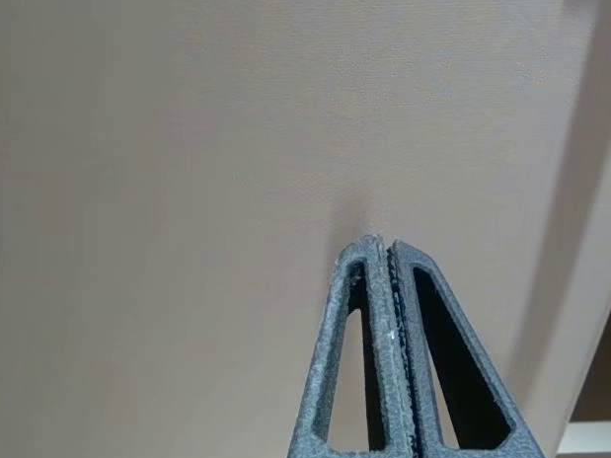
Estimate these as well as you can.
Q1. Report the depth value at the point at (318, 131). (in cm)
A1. 44.2 centimetres

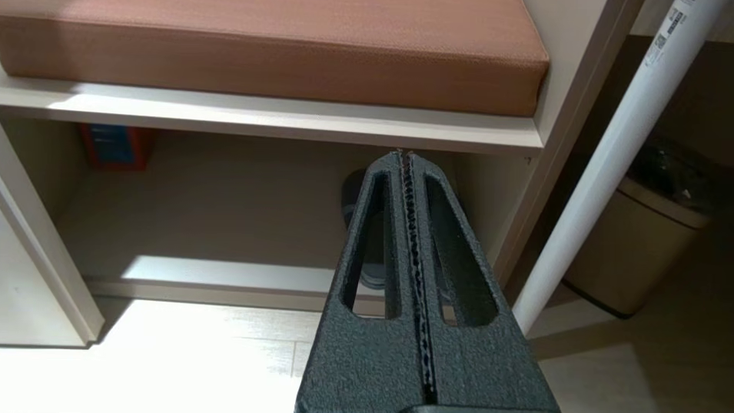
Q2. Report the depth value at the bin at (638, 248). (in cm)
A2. 85.6 centimetres

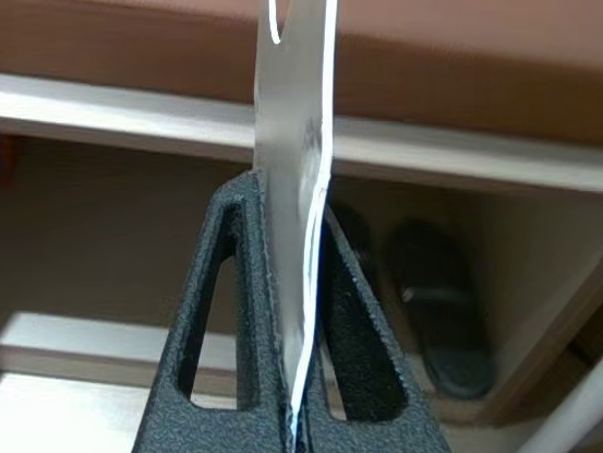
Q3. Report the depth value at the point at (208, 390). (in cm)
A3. 88.3 centimetres

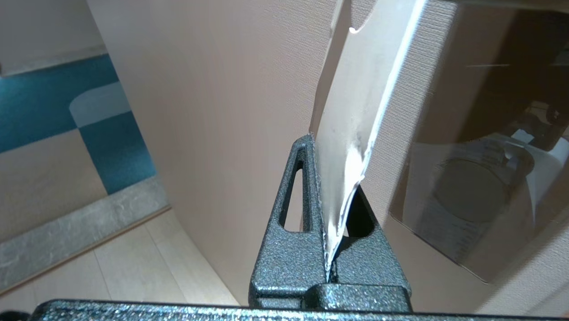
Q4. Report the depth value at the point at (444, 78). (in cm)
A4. 13.0 centimetres

